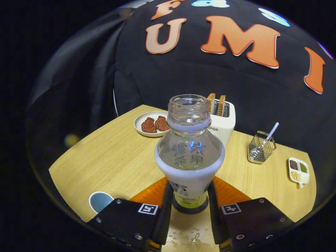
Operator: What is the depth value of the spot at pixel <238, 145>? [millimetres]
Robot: 398 millimetres
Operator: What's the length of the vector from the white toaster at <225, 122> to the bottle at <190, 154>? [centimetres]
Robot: 22 centimetres
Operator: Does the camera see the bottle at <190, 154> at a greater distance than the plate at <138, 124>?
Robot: no
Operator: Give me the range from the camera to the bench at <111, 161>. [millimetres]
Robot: 363 millimetres
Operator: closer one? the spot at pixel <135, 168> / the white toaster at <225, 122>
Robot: the white toaster at <225, 122>
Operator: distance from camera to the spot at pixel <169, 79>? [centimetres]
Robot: 60 centimetres
